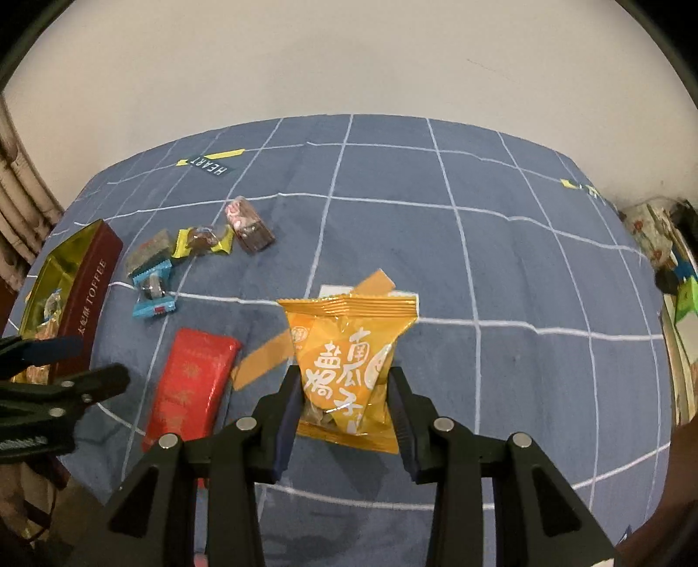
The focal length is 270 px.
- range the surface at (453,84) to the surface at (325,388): 46 centimetres
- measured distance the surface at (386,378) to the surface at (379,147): 31 centimetres
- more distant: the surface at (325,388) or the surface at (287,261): The surface at (287,261)
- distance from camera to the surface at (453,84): 29 centimetres
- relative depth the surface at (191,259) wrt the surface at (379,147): -8 centimetres
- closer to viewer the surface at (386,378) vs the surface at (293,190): The surface at (386,378)
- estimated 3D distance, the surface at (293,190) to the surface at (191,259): 13 centimetres
